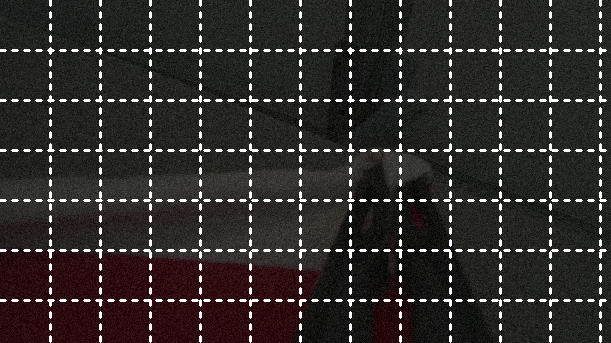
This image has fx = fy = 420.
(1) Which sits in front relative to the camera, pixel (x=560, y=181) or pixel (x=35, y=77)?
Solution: pixel (x=35, y=77)
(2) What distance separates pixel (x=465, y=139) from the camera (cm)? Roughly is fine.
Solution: 51 centimetres
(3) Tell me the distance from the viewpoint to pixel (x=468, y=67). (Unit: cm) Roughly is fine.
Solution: 44 centimetres
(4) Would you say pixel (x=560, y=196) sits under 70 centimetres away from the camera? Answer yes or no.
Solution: yes
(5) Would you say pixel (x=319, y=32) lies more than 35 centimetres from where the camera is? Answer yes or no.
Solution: yes
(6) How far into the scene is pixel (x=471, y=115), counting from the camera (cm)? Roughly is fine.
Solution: 48 centimetres
